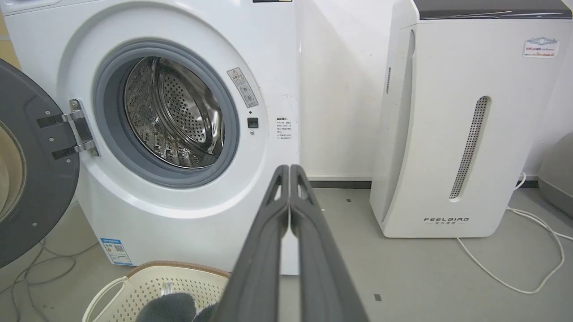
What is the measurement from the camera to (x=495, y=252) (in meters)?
0.696

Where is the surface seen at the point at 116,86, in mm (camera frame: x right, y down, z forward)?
(-387, -166, 491)

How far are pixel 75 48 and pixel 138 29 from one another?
0.506 feet

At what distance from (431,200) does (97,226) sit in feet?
3.278

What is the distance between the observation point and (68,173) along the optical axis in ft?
1.580

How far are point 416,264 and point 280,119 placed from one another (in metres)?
0.638

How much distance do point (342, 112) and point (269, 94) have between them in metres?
0.582

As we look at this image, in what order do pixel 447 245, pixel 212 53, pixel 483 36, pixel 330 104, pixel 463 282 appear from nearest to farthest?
pixel 212 53 < pixel 483 36 < pixel 463 282 < pixel 447 245 < pixel 330 104

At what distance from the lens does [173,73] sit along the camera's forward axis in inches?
31.27

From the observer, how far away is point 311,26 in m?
0.817

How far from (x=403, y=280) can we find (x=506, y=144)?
474 millimetres

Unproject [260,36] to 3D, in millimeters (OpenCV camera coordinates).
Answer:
(-44, -216, 384)

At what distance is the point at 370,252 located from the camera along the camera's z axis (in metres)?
0.739

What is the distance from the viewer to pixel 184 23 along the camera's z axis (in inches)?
15.71

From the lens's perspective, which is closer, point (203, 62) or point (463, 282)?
point (203, 62)

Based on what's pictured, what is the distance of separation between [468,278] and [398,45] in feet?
2.310

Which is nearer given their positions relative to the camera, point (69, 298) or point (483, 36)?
point (483, 36)

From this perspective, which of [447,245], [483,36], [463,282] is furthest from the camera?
[447,245]

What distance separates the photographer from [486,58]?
19.57 inches

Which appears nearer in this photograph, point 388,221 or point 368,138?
point 388,221

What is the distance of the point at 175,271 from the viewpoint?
1.786 ft

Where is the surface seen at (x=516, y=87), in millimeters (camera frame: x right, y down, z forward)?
(566, -175, 513)

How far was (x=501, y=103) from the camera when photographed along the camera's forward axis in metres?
0.532
